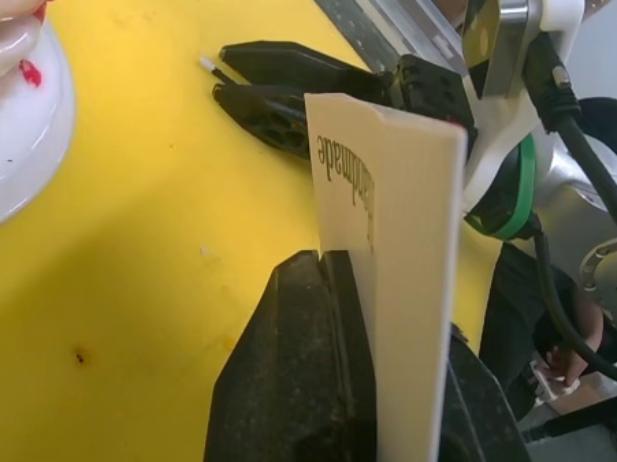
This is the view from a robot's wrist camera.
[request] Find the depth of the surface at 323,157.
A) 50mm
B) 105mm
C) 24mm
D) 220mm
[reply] B
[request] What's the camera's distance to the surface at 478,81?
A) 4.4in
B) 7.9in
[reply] B
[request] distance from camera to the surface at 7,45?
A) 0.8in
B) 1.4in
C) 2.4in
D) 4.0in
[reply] D
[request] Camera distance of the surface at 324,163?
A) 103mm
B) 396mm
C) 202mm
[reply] A
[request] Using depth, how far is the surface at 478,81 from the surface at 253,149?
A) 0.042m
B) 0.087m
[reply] B
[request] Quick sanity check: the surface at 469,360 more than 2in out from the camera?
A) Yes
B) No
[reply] A
